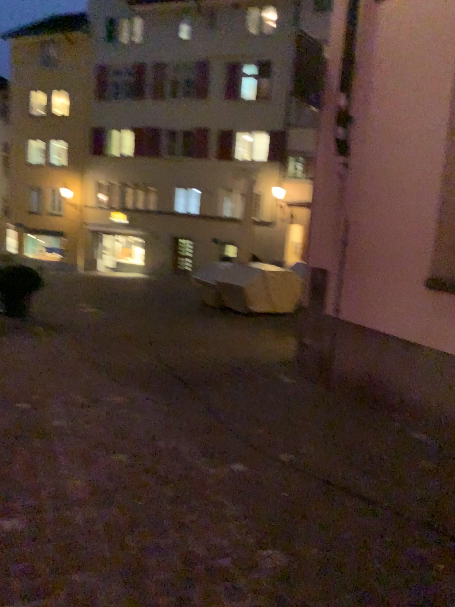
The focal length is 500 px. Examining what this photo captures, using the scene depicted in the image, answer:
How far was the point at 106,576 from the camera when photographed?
74.1 inches

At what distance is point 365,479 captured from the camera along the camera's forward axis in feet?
9.07

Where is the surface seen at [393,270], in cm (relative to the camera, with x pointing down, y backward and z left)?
(-20, -379, -126)

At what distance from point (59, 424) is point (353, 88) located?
3493 millimetres

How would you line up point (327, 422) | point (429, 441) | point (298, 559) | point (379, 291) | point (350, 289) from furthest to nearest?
point (350, 289), point (379, 291), point (327, 422), point (429, 441), point (298, 559)

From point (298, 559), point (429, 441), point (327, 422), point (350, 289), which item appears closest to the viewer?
point (298, 559)

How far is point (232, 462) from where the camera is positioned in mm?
2947

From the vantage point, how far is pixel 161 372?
4738mm

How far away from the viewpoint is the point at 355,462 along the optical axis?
9.76 ft

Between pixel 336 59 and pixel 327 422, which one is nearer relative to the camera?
pixel 327 422

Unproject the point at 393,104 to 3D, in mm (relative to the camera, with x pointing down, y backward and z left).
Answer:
(-1450, -3789, -1257)

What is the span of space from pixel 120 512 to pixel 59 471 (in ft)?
1.74

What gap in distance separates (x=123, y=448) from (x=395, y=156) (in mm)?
2814

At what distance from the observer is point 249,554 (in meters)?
2.06

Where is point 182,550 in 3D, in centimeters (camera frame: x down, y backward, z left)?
(104, -207, 18)

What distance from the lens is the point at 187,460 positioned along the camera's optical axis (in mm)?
2936

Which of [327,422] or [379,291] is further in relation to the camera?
[379,291]

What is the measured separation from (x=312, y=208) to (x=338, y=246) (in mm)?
403

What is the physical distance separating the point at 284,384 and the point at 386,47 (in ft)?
9.51

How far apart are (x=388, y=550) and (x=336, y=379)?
219 cm

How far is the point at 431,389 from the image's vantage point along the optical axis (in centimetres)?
364

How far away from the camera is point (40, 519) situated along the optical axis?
88.7 inches
